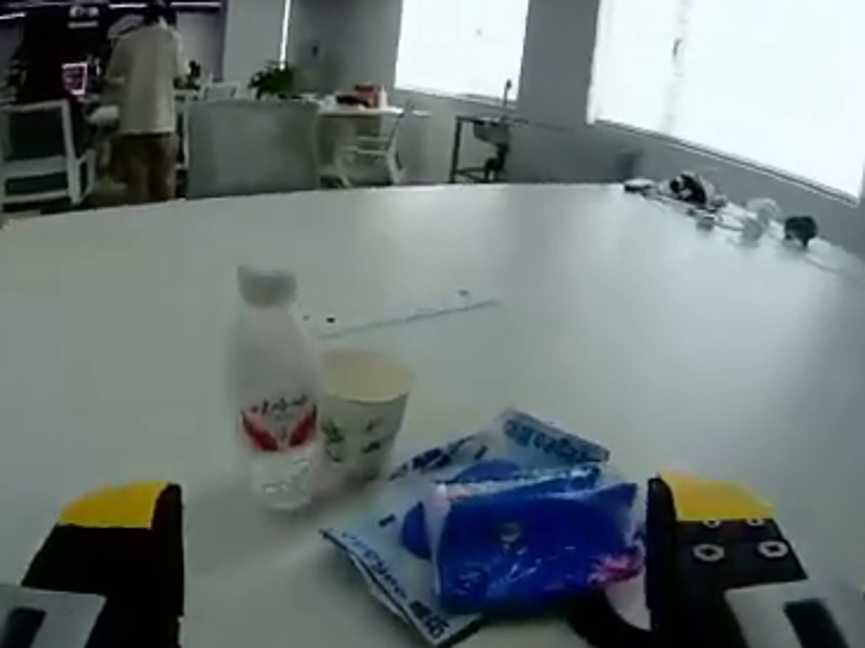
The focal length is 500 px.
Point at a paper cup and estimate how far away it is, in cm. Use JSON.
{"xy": [368, 385], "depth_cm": 34.9}
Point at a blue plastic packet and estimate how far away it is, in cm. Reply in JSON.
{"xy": [522, 543], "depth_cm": 27.2}
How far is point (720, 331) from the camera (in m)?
0.639
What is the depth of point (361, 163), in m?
3.014
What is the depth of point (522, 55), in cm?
323.3
